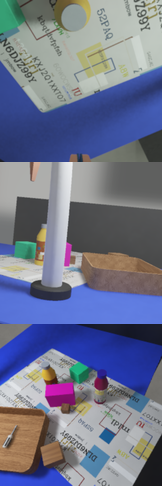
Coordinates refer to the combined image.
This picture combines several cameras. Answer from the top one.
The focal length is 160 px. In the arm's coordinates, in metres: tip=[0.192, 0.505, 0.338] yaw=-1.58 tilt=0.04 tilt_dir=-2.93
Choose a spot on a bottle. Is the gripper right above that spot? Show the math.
Bottle: at (72, 14)
Where the gripper would land: (68, 37)
Offset right in the picture ≈ -0.002 m
Offset up in the picture ≈ 0.067 m
Picture right, in the arm's axes = (cos(yaw), sin(yaw)) = (cos(-1.58), sin(-1.58)) = (-0.009, -1.000)
Picture up, in the arm's axes = (-sin(yaw), cos(yaw)) = (1.000, -0.009)
Move = offset right × picture right + offset up × picture up = -0.002 × (-0.009, -1.000) + 0.067 × (1.000, -0.009) = (0.067, 0.001) m
Goal = tip + move = (0.192, 0.505) + (0.067, 0.001) = (0.259, 0.506) m
Length of the move = √(0.067² + 0.001²) = 0.067 m
Lined up (within 0.02 m)? 0.067 ≥ 0.02, so no
